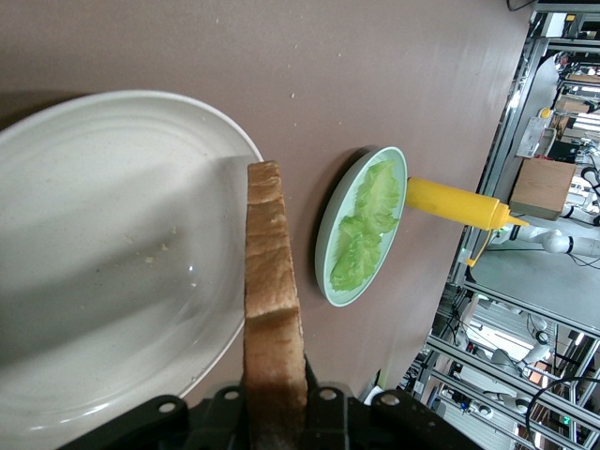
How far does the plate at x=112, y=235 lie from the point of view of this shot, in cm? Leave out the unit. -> 19.2
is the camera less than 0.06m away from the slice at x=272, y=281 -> No.
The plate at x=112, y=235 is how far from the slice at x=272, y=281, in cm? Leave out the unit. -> 11.1
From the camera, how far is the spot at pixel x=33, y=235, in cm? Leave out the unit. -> 15.8
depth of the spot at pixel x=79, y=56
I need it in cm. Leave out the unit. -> 15.7
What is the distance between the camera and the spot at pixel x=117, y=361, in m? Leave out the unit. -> 0.218
